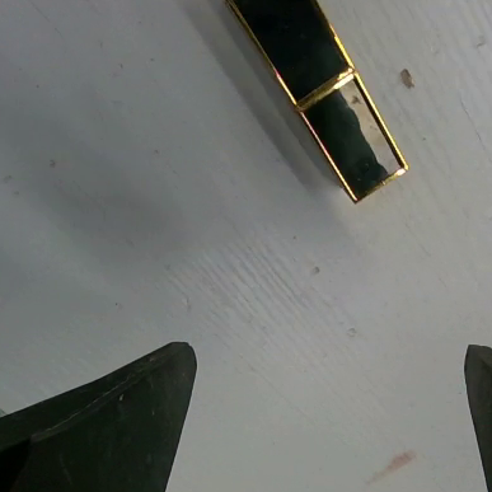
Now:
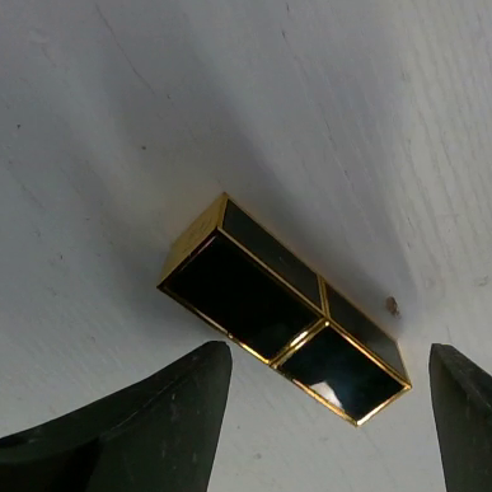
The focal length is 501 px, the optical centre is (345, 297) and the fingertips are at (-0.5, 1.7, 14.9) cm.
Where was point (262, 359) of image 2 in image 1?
[292, 99]
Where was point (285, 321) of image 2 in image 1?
[317, 59]
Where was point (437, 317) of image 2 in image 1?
[448, 86]
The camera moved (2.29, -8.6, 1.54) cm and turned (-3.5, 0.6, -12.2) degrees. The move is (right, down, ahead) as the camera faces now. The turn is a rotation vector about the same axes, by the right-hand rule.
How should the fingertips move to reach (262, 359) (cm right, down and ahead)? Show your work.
In image 1: (292, 99)
Lens distortion: small
Corrected for the turn = (292, 99) rotated by (3.5, -0.6, 12.2) degrees = (333, 55)
Disparity in y = 55 - 359 = -304 px
Pixels from centre = 55 - 297 = -242 px
Depth = (focal length * move down - pixels from centre * move ahead) / disparity = (501 * (-8.6) - (-242) * 1.54) / (-304) = (-4308.6 - (-372.68)) / (-304) = -3935.92 / (-304) = 12.9 cm
Right of the camera = (x - centre x) * depth / focal length = (262 - 345) * 12.9 / 501 = -2.1 cm
Down from the camera = (y - centre y) * depth / focal length = (359 - 297) * 12.9 / 501 = 1.6 cm
From the fingertips = (right, down, depth) - fingertips = (-2.1, 1.6, 12.9) - (-0.5, 1.7, 14.9) = (-1.6, -0.1, -2.0) cm
Between the fingers? maybe
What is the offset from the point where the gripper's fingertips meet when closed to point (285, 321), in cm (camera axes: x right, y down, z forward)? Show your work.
In image 1: (317, 59)
Lens distortion: small
Corrected for the turn = (317, 59) rotated by (3.5, -0.6, 12.2) degrees = (367, 19)
Disparity in y = 19 - 321 = -302 px
Pixels from centre = 19 - 297 = -278 px
Depth = (focal length * move down - pixels from centre * move ahead) / disparity = (501 * (-8.6) - (-278) * 1.54) / (-302) = (-4308.6 - (-428.12)) / (-302) = -3880.48 / (-302) = 12.8 cm
Right of the camera = (x - centre x) * depth / focal length = (285 - 345) * 12.8 / 501 = -1.5 cm
Down from the camera = (y - centre y) * depth / focal length = (321 - 297) * 12.8 / 501 = 0.6 cm
From the fingertips = (right, down, depth) - fingertips = (-1.5, 0.6, 12.8) - (-0.5, 1.7, 14.9) = (-1.0, -1.1, -2.1) cm
Between the fingers? no
